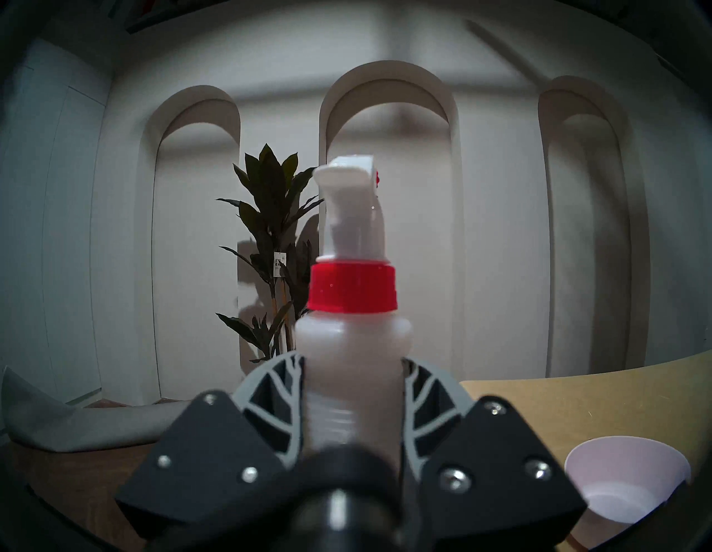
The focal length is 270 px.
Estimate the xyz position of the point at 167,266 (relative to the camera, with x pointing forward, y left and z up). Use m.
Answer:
(1.805, 1.315, 0.064)

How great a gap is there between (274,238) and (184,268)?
877 mm

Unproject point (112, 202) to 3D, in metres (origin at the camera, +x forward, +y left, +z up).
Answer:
(1.632, 1.677, 0.515)

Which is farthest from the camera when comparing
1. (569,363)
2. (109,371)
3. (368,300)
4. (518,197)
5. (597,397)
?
(109,371)

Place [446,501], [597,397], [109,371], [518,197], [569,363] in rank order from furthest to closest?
[109,371] → [569,363] → [518,197] → [597,397] → [446,501]

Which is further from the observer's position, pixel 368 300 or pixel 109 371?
pixel 109 371

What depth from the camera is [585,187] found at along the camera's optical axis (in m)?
1.550

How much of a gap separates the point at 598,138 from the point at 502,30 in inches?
38.84

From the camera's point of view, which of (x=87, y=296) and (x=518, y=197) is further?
(x=87, y=296)

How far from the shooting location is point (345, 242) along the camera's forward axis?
0.097 metres

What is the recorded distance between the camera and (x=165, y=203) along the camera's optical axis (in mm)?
1799

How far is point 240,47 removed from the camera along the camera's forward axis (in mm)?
1546

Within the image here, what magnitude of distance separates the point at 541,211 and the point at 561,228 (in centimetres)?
32.9

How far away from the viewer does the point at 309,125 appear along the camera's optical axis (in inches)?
59.55

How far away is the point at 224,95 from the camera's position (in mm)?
1601

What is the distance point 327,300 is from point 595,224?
86.46 inches

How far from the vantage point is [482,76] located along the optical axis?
1.420 meters

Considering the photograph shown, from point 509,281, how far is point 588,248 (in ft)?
2.342

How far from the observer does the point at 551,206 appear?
1.579 m

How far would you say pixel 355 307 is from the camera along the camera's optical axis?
9.3 cm

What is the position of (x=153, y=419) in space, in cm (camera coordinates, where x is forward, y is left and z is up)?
(131.1, 110.3, -79.5)

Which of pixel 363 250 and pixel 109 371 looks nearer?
pixel 363 250

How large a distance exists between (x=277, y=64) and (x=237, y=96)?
31.5 cm
